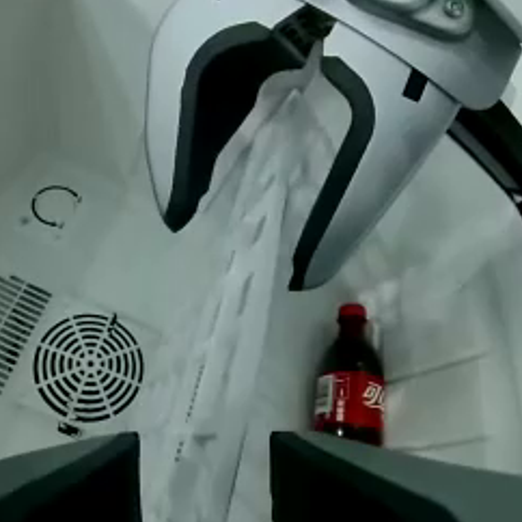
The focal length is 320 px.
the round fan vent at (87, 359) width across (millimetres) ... 79
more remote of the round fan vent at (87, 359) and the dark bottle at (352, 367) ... dark bottle
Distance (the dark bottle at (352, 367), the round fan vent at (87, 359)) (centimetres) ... 21.6
